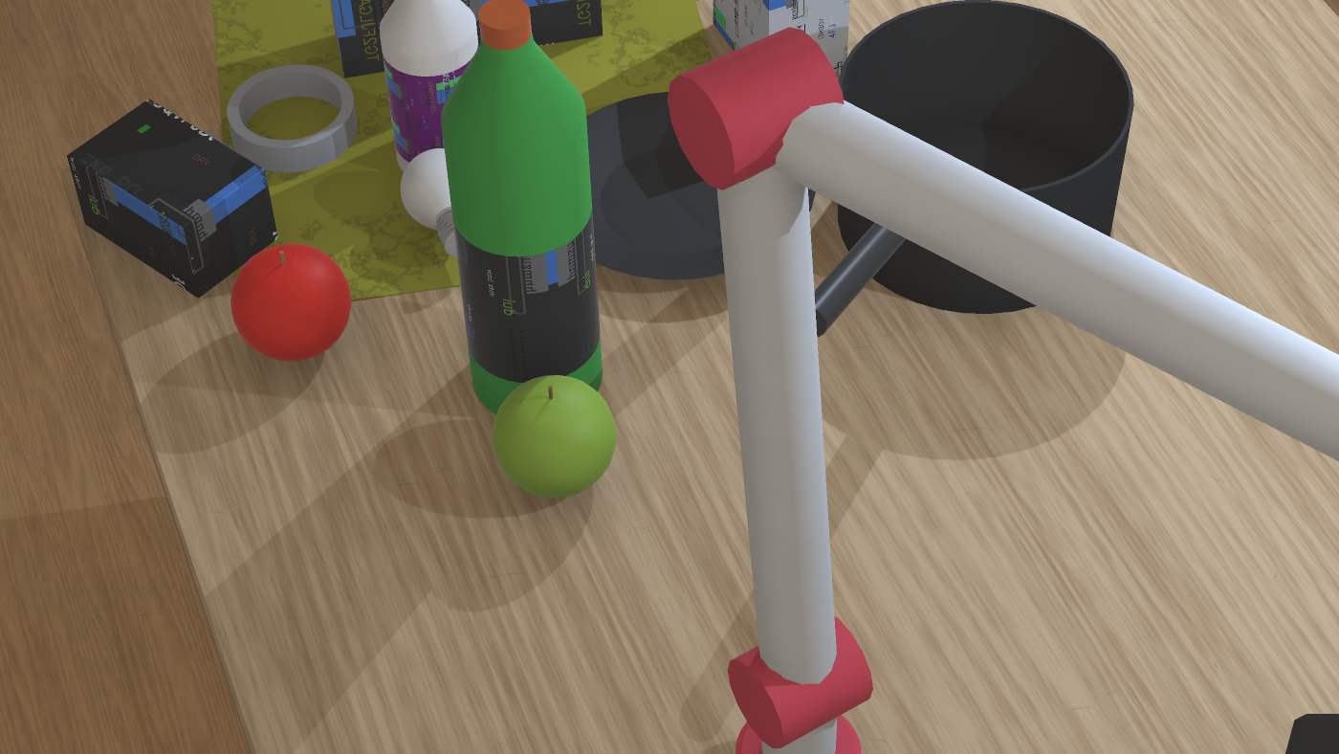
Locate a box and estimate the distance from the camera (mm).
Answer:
[173, 197], 1728 mm

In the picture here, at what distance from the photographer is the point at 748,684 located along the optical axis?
1.388 meters

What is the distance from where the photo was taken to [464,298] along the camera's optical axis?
5.326 ft

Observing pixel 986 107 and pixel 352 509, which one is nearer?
pixel 352 509

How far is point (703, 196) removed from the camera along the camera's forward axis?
1810mm

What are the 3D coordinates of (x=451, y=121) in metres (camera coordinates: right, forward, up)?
(-0.130, 1.514, 0.153)

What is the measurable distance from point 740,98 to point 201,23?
2109 millimetres

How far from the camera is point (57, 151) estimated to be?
9.694ft

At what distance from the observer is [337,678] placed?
153.4 centimetres

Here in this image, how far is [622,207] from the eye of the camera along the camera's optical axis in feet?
5.919

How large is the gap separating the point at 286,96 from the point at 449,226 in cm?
23.2

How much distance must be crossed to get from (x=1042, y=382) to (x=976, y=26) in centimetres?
27.5

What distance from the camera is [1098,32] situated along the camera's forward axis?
1931mm

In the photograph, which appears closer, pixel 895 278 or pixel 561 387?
pixel 561 387

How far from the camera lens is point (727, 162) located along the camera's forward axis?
1.123 metres

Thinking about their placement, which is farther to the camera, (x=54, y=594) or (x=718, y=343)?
(x=54, y=594)

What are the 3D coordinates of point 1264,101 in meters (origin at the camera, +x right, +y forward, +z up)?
(0.441, 1.872, 0.204)

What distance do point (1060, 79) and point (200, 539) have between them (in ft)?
2.241
